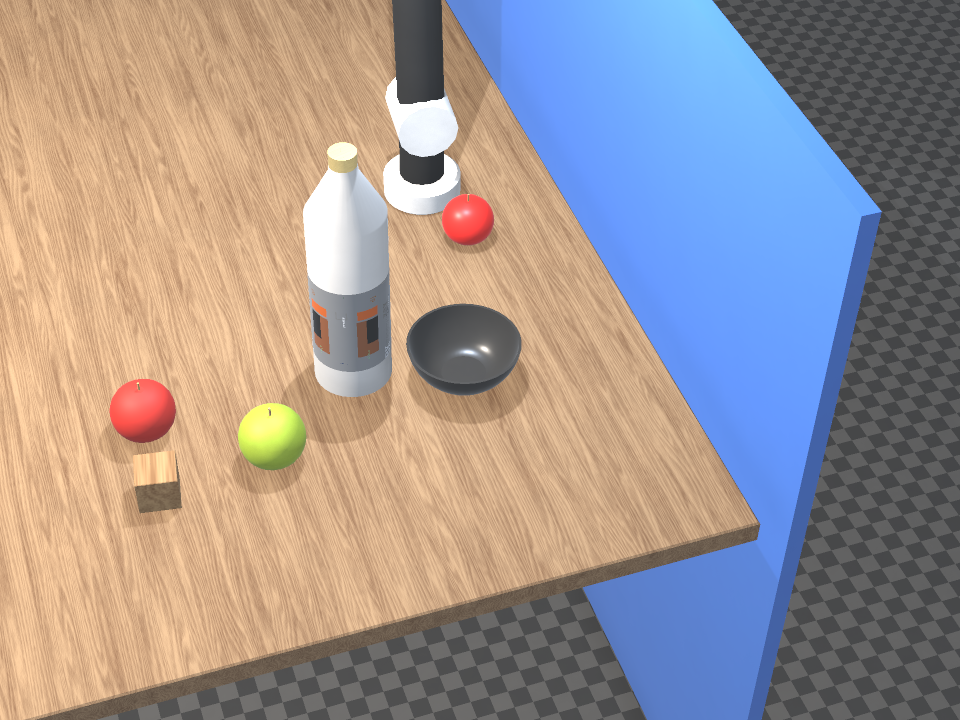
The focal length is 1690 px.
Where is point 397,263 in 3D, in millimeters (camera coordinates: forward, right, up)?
(2057, -100, 117)

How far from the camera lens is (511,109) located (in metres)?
2.395

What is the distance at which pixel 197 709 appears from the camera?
2425 millimetres

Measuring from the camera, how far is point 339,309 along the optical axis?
180.1 cm

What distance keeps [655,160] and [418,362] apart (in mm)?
353

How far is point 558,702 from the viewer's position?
244.3cm

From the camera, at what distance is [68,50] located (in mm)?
2367

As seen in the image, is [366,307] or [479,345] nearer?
[366,307]

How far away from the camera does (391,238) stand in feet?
6.857

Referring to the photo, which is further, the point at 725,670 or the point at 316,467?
the point at 725,670

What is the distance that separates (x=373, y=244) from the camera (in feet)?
5.750

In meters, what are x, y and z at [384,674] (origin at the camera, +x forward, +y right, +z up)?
(2.473, -0.140, -0.460)

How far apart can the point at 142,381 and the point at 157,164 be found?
0.464 m

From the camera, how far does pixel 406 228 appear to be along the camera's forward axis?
2104 millimetres

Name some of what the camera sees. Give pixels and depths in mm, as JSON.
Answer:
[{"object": "bottle", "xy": [348, 278], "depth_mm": 1770}, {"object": "cube", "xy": [157, 481], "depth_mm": 1743}]

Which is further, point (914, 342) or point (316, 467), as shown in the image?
point (914, 342)

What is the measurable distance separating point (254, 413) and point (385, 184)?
45.3cm

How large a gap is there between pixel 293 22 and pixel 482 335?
71.8 centimetres
